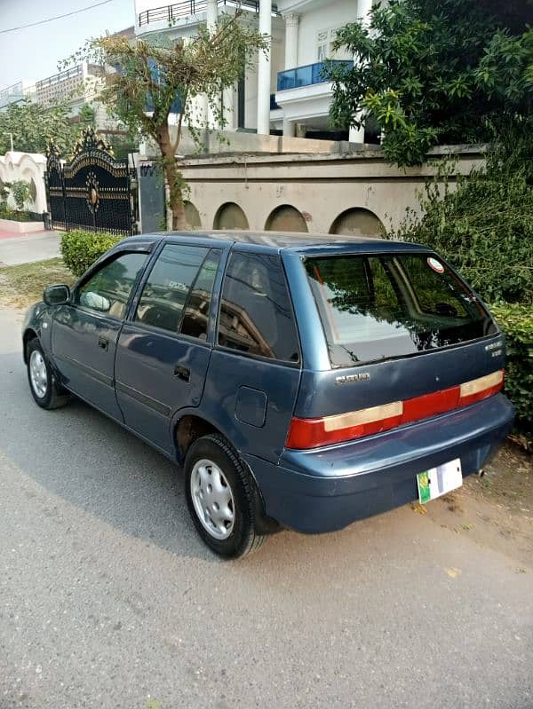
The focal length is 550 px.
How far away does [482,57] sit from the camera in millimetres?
5677

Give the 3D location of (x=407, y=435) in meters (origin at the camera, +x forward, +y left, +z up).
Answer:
(2.57, -0.65, -0.38)

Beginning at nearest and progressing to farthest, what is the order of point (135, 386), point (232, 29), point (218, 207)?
point (135, 386)
point (232, 29)
point (218, 207)

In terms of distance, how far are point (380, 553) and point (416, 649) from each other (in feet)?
2.17

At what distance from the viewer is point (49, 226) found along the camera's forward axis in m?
20.1

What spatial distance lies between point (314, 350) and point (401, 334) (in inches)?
22.9

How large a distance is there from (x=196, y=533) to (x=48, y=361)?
2230 millimetres

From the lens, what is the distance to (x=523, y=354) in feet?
12.4

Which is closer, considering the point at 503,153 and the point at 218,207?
the point at 503,153

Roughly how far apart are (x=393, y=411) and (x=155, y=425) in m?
1.44

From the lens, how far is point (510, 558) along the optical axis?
2.94 m

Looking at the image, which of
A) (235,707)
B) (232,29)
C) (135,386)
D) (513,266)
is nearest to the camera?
(235,707)

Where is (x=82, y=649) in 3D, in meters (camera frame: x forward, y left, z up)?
(2.30, 0.76, -1.22)

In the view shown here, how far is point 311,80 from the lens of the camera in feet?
70.2

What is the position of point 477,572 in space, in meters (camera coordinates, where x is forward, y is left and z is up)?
(2.82, -1.07, -1.11)

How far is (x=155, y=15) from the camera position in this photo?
27736 mm

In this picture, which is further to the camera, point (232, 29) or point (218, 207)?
point (218, 207)

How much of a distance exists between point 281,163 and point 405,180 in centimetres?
266

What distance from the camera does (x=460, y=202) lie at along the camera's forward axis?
597 centimetres

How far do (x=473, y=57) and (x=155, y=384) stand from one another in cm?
537

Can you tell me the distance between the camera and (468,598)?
2638 millimetres

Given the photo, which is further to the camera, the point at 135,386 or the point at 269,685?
the point at 135,386

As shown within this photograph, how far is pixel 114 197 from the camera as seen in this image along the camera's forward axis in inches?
548
